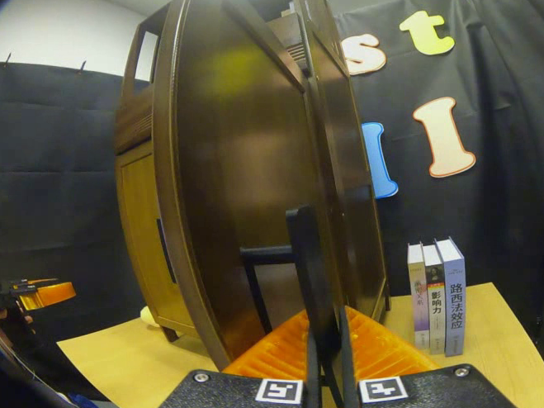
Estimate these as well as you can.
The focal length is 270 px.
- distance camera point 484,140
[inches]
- 21.2 in
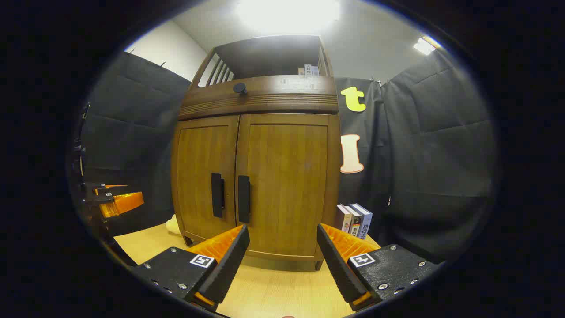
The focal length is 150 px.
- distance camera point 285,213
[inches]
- 12.3 in
